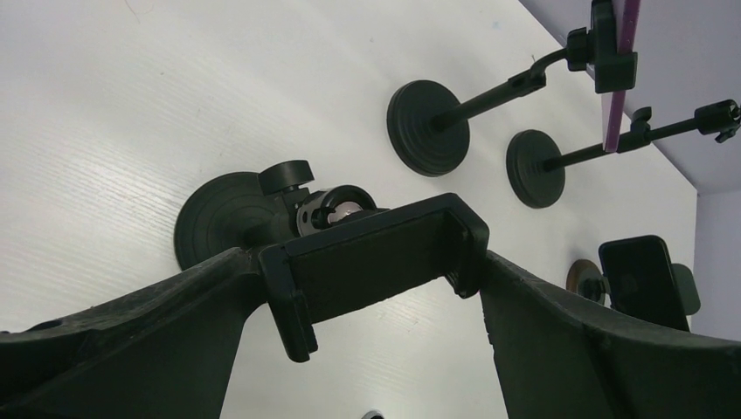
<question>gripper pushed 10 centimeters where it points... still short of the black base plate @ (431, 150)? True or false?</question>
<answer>true</answer>
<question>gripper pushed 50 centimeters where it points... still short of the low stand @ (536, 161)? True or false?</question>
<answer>false</answer>
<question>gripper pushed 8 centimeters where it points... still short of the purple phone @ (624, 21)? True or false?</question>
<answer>true</answer>
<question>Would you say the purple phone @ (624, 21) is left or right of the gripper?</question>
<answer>Going by the photo, right.</answer>
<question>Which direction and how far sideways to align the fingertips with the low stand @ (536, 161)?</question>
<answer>22.0 centimeters to the right.</answer>
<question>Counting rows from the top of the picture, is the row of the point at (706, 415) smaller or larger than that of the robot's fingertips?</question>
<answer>The row number is larger for the point at (706, 415).</answer>
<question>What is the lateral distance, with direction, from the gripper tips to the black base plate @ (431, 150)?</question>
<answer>About 6.4 centimeters to the right.</answer>
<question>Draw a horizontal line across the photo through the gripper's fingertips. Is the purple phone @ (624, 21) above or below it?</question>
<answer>The purple phone @ (624, 21) appears above the gripper's fingertips in the photo.</answer>
